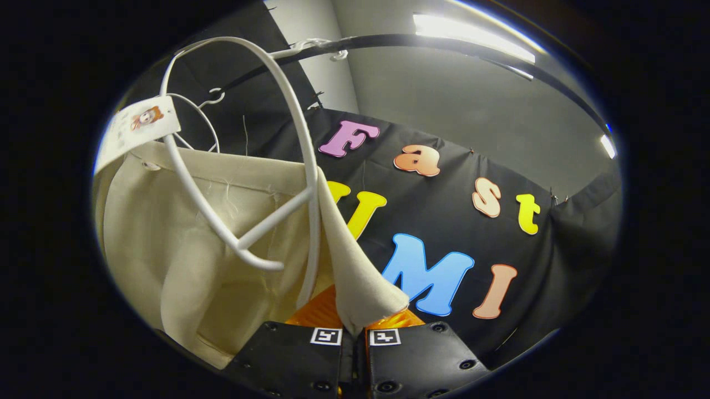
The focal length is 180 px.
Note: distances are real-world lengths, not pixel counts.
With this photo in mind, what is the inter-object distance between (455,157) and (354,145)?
50.5 centimetres

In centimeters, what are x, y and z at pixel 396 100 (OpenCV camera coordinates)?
(47.7, -141.6, 175.9)

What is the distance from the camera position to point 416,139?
822mm

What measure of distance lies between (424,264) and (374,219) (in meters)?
0.250

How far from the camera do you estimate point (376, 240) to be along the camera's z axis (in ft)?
1.888

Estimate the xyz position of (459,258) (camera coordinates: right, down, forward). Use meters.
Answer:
(0.357, 0.217, 0.518)

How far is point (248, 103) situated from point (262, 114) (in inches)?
5.20

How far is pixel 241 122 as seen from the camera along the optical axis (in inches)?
28.18

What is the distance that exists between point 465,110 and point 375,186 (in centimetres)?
165.0

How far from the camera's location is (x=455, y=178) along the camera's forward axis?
0.686 m

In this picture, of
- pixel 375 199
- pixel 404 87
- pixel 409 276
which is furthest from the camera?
pixel 404 87

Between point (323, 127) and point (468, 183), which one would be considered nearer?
point (468, 183)

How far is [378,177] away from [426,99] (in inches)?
63.30

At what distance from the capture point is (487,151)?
1.617m

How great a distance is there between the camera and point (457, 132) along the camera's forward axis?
168.0cm

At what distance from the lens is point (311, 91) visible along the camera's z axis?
3.293 feet

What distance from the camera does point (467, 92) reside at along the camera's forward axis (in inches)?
45.29

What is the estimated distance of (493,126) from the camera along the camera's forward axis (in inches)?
50.99

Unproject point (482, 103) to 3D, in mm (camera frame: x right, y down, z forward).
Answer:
(1260, -1143, 1154)

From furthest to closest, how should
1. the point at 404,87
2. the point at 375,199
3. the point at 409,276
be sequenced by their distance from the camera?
1. the point at 404,87
2. the point at 375,199
3. the point at 409,276

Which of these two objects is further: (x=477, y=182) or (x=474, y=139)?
(x=474, y=139)

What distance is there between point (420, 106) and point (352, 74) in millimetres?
982

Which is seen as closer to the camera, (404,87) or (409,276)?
(409,276)
